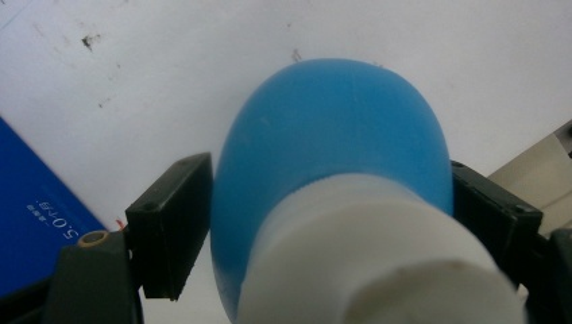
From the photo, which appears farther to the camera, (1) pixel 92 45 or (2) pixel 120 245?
(1) pixel 92 45

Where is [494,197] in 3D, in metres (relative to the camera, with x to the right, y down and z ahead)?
(0.054, 0.009, 0.076)

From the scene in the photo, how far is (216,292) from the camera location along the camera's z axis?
0.247 m

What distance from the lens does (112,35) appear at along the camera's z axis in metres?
0.200

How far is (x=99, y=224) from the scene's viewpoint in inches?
8.88

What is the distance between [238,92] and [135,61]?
7.4 centimetres

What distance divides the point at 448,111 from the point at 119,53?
0.241 metres

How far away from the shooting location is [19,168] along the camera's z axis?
196mm

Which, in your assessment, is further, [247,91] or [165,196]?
[247,91]

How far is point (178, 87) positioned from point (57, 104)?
0.089m

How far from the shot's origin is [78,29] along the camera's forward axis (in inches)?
7.81

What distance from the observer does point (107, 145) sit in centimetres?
21.6

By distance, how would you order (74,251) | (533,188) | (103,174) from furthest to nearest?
(533,188)
(103,174)
(74,251)

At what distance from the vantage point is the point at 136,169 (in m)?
0.221

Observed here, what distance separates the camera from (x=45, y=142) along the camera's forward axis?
8.44 inches

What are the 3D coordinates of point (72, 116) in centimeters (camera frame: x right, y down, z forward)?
(-15.6, -3.3, 21.1)

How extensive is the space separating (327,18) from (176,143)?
0.140 meters

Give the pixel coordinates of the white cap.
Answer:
(378, 263)
